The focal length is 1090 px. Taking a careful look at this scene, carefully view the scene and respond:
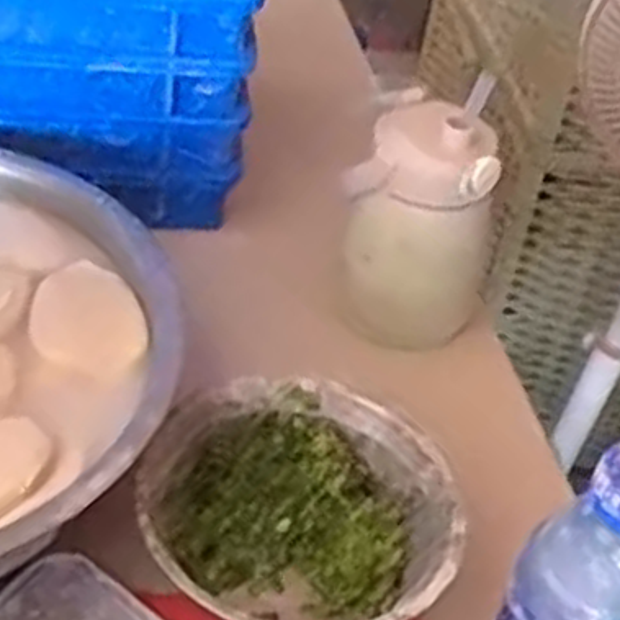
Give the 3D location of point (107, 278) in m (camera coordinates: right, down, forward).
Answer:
(-0.138, -0.021, 0.730)

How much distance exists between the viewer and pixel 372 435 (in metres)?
0.73

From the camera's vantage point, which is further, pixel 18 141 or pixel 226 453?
pixel 18 141

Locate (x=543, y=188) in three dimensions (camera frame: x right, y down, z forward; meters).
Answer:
(0.289, -0.153, 1.381)

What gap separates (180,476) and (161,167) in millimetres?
284

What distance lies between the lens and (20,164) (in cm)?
77.7

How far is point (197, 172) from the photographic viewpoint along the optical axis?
869 millimetres

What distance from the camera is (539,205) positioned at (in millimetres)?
1401

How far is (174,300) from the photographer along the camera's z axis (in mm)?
699

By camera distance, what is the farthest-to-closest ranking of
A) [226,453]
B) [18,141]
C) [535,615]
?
1. [18,141]
2. [226,453]
3. [535,615]

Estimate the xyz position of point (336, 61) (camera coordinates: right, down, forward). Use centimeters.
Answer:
(2.9, -27.9, 120.8)

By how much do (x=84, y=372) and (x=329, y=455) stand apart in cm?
16.3

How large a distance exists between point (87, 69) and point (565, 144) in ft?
2.36

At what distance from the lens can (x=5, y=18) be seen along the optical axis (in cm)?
76.8

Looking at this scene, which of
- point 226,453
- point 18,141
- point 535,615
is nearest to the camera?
point 535,615

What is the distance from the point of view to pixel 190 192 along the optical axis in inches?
34.66

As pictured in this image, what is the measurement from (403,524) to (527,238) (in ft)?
2.60

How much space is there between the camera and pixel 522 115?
137.1cm

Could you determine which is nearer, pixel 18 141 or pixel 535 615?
pixel 535 615

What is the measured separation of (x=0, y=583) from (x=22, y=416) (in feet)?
0.30

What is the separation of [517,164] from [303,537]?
81.5 cm

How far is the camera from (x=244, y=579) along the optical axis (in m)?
0.68
